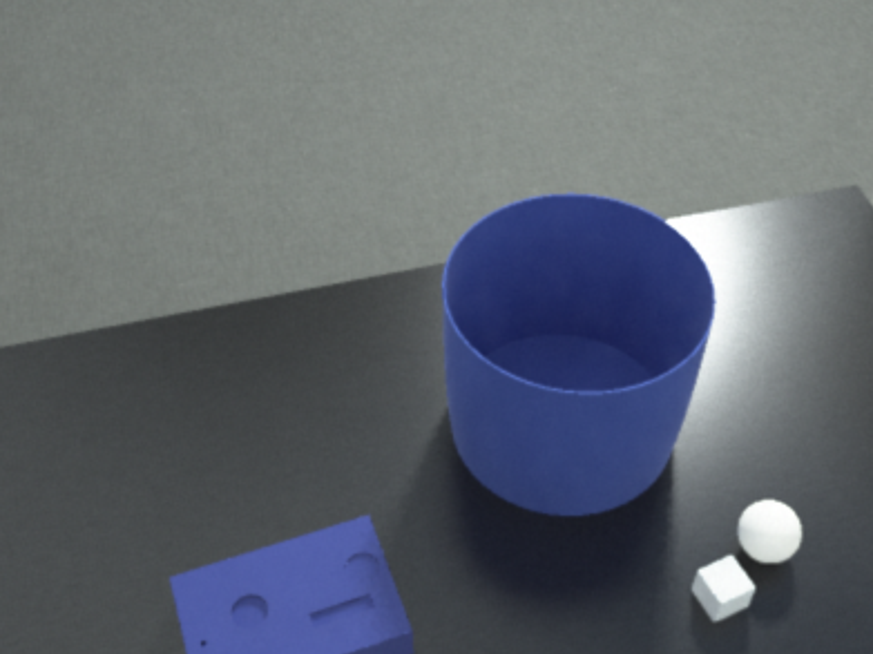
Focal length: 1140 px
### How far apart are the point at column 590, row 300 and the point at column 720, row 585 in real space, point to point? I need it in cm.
34 cm

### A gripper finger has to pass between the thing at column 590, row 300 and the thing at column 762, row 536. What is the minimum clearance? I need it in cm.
9 cm

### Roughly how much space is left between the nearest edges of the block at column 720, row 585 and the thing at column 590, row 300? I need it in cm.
10 cm

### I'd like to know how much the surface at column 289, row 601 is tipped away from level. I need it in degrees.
0 deg

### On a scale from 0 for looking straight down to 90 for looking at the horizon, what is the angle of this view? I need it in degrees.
41 deg

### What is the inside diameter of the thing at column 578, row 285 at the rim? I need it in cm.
24 cm

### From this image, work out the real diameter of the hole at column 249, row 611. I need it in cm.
3 cm

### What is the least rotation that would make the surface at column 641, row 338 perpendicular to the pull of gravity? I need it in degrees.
86 deg

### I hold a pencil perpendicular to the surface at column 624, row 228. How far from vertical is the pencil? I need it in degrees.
90 deg

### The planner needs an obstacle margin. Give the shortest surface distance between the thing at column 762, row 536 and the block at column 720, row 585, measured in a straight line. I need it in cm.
2 cm

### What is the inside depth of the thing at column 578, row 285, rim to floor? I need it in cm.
20 cm

